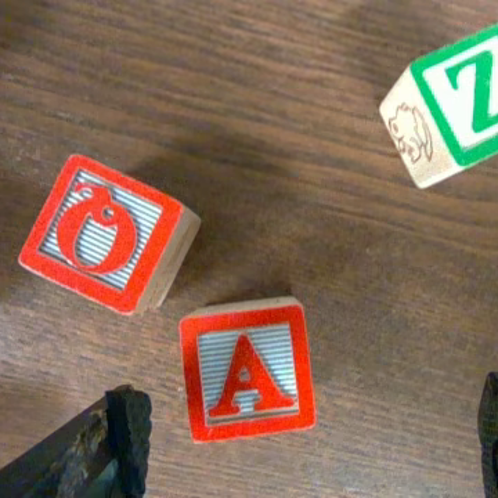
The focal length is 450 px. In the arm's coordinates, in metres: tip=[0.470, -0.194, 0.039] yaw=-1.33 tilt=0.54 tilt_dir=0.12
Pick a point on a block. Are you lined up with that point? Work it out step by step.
Block: at (466, 105)
Where the gripper would land: (290, 393)
Error right in the image ≈ 0.045 m
Error up in the image ≈ 0.073 m
Image right, in the arm's axes = (cos(yaw), sin(yaw)) = (cos(-1.33), sin(-1.33)) = (0.238, -0.971)
Image up, in the arm's axes = (-sin(yaw), cos(yaw)) = (0.971, 0.238)
Move = error right × image right + error up × image up = 0.045 × (0.238, -0.971) + 0.073 × (0.971, 0.238) = (0.082, -0.026) m
Goal = tip + move = (0.470, -0.194) + (0.082, -0.026) = (0.552, -0.220) m
Distance to move = √(0.082² + (-0.026)²) = 0.086 m
Lined up (within 0.02 m)? 0.086 ≥ 0.02, so no
